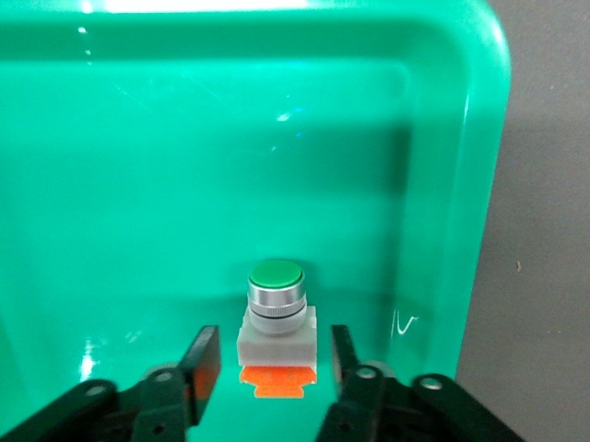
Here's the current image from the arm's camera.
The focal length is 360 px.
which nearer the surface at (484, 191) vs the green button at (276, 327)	The surface at (484, 191)
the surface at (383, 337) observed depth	0.190 m
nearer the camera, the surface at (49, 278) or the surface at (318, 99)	The surface at (318, 99)
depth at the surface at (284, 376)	0.167 m
